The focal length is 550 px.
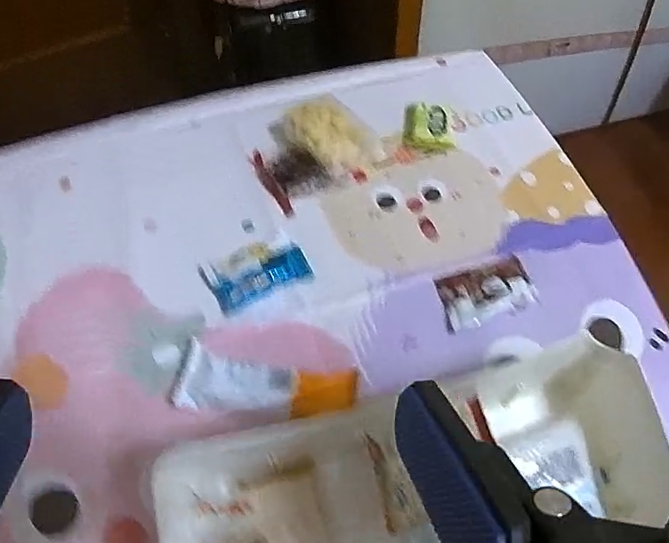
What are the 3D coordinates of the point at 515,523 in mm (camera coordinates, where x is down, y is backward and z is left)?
(39, -76, -30)

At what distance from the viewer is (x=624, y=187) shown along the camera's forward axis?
4.731ft

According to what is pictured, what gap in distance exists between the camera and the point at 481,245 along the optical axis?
1.560ft

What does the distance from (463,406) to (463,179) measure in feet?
0.789

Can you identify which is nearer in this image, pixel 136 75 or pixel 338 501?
pixel 338 501

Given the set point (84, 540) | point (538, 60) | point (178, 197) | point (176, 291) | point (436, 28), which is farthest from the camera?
point (538, 60)

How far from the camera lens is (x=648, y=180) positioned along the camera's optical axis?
4.808 ft

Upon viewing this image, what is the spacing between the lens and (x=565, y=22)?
1.130 m

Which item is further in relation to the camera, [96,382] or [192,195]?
[192,195]

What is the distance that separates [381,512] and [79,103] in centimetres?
162.0

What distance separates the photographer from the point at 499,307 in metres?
0.434

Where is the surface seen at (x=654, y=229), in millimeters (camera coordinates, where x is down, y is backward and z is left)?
(-102, -1370, -928)

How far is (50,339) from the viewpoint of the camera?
1.339 feet

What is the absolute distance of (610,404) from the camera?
0.355 metres

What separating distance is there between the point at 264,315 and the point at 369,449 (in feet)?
0.463

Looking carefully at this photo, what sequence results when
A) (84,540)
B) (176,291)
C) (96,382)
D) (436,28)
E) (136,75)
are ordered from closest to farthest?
(84,540)
(96,382)
(176,291)
(436,28)
(136,75)

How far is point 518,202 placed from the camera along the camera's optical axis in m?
0.503

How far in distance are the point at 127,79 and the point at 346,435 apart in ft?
5.062

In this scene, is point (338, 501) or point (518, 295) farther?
point (518, 295)

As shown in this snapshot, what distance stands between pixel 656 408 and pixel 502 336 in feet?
0.493

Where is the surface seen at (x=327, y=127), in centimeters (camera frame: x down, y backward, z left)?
(-13.5, -50.8, 0.4)

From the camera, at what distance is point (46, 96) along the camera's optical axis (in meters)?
1.476

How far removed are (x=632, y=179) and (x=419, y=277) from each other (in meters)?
1.339
